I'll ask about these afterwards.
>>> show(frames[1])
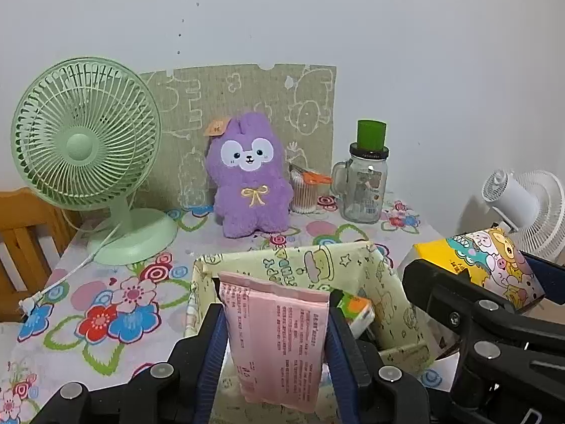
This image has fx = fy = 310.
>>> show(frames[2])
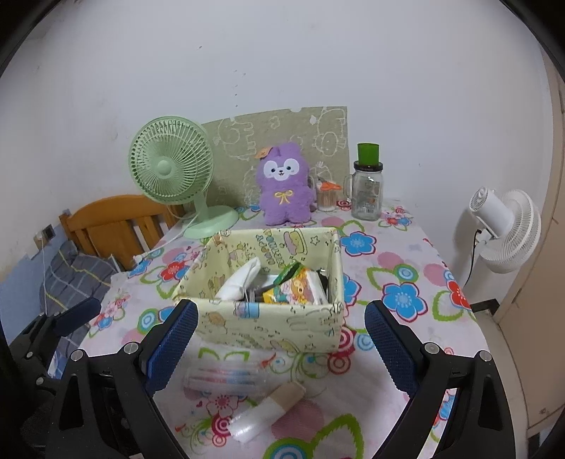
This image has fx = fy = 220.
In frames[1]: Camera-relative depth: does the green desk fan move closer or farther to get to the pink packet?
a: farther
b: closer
b
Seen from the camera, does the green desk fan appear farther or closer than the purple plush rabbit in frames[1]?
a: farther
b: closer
b
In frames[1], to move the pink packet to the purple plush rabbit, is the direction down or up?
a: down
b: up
b
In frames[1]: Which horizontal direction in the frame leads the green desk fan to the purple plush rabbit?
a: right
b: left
a
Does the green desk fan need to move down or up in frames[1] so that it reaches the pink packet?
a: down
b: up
a
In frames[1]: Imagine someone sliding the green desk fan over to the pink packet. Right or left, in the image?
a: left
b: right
b
